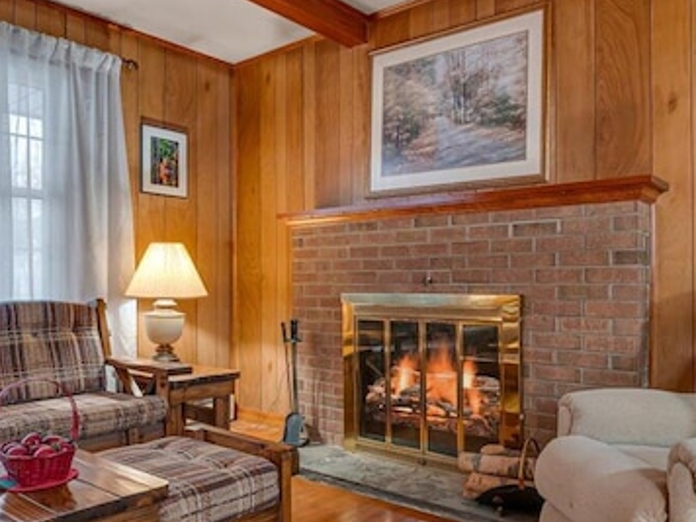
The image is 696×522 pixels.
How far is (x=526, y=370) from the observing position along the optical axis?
2695mm

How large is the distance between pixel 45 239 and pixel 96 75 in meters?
1.00

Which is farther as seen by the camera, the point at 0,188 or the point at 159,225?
the point at 159,225

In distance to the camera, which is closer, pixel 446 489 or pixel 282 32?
pixel 446 489

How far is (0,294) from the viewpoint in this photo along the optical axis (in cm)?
319

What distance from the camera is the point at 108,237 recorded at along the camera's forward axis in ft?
12.0

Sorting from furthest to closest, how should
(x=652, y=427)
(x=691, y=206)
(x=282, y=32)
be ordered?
1. (x=282, y=32)
2. (x=691, y=206)
3. (x=652, y=427)

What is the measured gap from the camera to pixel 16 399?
2812mm

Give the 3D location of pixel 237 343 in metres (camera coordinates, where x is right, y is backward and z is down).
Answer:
(-0.77, -4.31, 0.59)

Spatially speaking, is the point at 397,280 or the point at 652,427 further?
the point at 397,280

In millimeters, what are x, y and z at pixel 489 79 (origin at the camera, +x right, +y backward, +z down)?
(721, -3009, -912)

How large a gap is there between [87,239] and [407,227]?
182cm

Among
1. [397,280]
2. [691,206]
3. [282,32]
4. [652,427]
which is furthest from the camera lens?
[282,32]

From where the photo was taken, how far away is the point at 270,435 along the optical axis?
3839mm

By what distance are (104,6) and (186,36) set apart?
513mm

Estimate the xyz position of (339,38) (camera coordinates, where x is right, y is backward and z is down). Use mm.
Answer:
(-38, -3512, -1272)

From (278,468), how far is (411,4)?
2.59 metres

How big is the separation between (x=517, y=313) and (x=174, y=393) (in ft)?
5.51

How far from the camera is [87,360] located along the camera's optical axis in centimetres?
314

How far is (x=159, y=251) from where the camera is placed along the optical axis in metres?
3.55

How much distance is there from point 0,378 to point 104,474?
1.37 meters

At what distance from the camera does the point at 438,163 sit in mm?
3201

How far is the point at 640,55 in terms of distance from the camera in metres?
2.55
